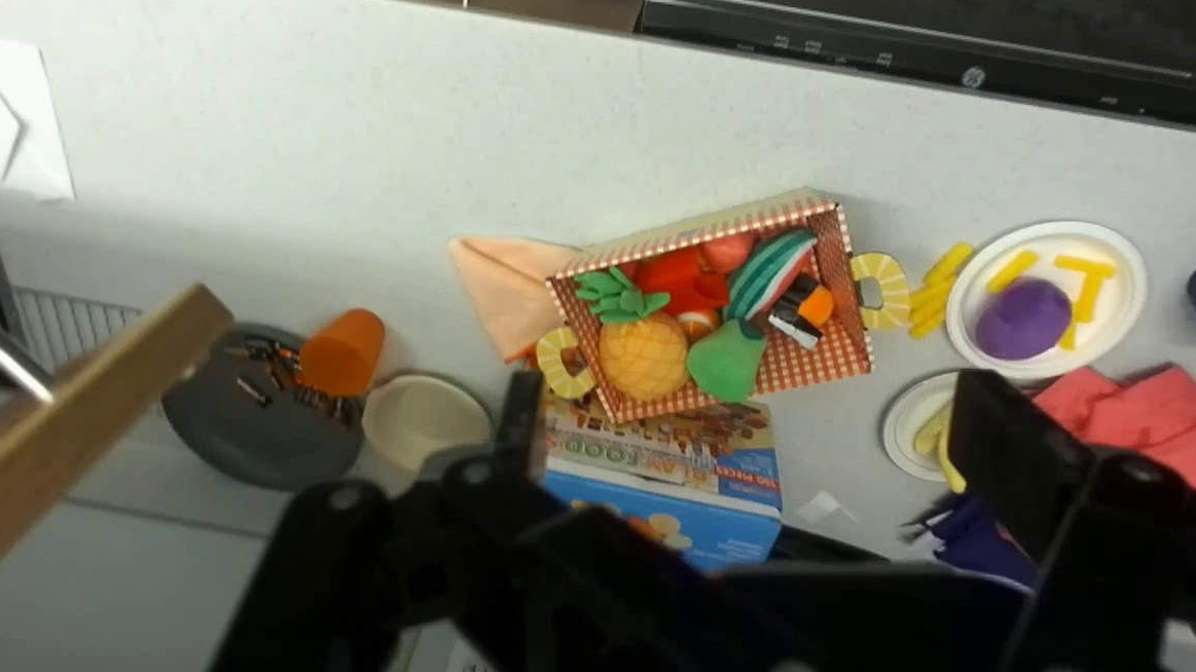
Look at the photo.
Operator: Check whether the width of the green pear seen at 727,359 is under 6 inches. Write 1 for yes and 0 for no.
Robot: 1
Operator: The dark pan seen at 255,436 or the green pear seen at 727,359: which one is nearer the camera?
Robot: the green pear
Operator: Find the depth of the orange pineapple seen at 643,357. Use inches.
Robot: 28.0 inches
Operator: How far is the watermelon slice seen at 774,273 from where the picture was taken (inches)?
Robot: 27.9 inches
